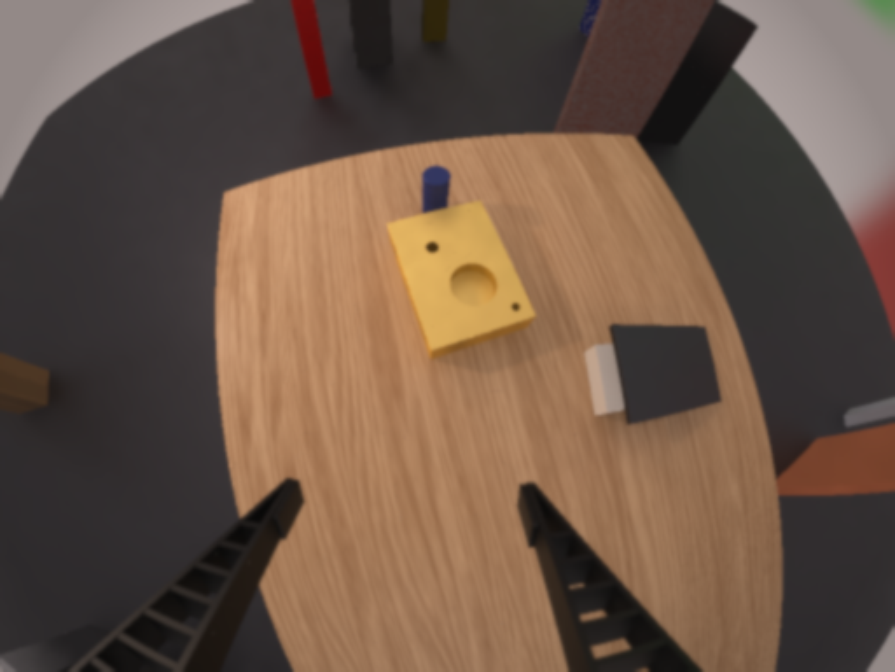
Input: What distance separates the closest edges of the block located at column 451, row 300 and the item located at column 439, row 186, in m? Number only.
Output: 0.009
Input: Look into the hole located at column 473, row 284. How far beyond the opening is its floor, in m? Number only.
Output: 0.016
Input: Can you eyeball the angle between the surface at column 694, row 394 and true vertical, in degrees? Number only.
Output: 78
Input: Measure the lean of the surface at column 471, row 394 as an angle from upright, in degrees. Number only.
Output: 90
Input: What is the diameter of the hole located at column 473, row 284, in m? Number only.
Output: 0.045
